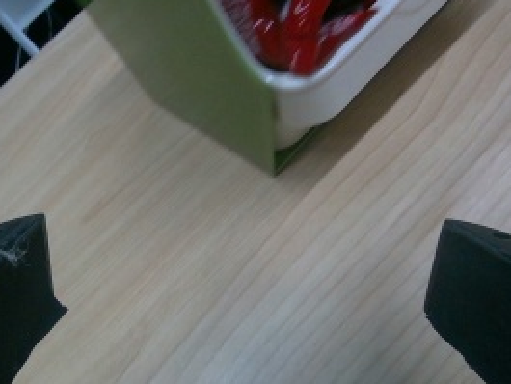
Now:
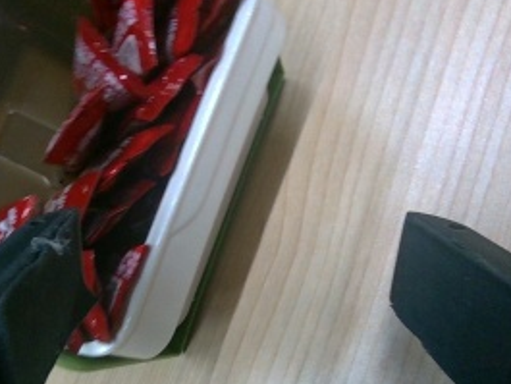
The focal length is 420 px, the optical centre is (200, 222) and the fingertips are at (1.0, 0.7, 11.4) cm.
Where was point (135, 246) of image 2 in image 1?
[360, 8]
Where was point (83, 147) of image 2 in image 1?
out of view
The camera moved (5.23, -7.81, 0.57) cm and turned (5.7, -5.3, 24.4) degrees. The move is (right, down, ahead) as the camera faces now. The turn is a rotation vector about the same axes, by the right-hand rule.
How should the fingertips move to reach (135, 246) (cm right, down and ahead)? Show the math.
Same point in image 1: (360, 8)
Lens distortion: small
Without the rotation = (360, 8) rotated by (-5.7, 5.3, -24.4) degrees = (302, -1)
Shift in y = -1 - 246 = -247 px
Pixels from centre = -1 - 222 = -223 px
Depth = (focal length × move down - pixels from centre × move ahead) / shift = (420 × (-7.81) - (-223) × 0.57) / (-247) = (-3280.2 - (-127.11)) / (-247) = -3153.09 / (-247) = 12.8 cm
Right of the camera = (x - centre x) × depth / focal length = (135 - 200) × 12.8 / 420 = -2.0 cm
Down from the camera = (y - centre y) × depth / focal length = (246 - 222) × 12.8 / 420 = 0.7 cm
From the fingertips = (right, down, depth) - fingertips = (-2.0, 0.7, 12.8) - (1.0, 0.7, 11.4) = (-3.0, 0.0, 1.4) cm
Between the fingers? maybe
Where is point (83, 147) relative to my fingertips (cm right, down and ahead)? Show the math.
Same point in image 1: out of view, so can't triangulate
Estimated depth ≈ 13.2 cm
Right of the camera = (x - centre x) × depth / focal length = (83 - 200) × 13.2 / 420 = -3.7 cm
Down from the camera = (y - centre y) × depth / focal length = (147 - 222) × 13.2 / 420 = -2.4 cm
From the fingertips = (right, down, depth) - fingertips = (-3.7, -2.4, 13.2) - (1.0, 0.7, 11.4) = (-4.7, -3.1, 1.8) cm
Between the fingers? no
